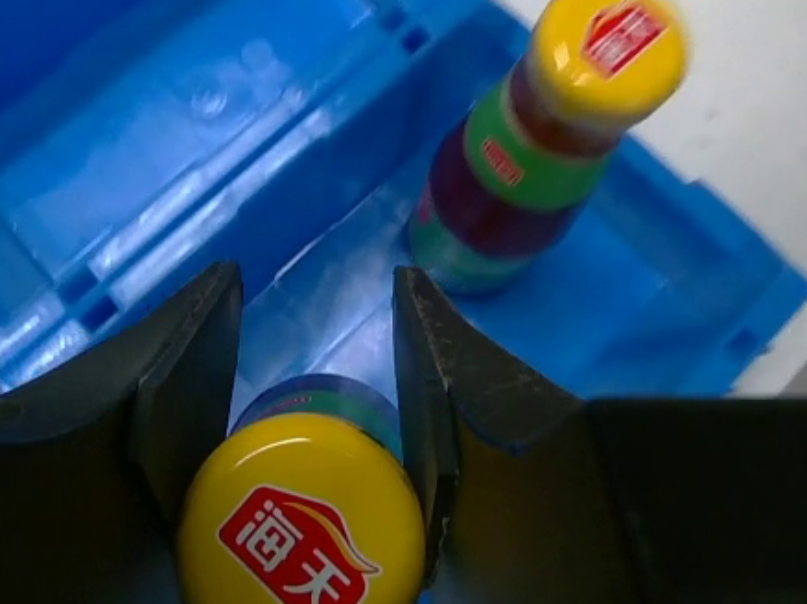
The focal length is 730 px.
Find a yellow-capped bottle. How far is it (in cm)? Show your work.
Location: (516, 170)
Edge pixels: (490, 92), (600, 176)
Size in the image = sqrt((600 - 490)^2 + (176 - 92)^2) = 138 px
Real size ≈ 3.7 cm
Distance = focal length * real size / size in the image = 730 * 3.7 / 138 = 19.6 cm
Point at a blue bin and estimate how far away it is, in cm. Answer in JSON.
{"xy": [120, 50], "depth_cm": 36.3}
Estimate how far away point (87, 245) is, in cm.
33.6
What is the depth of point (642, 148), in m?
0.297
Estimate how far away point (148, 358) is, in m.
0.093
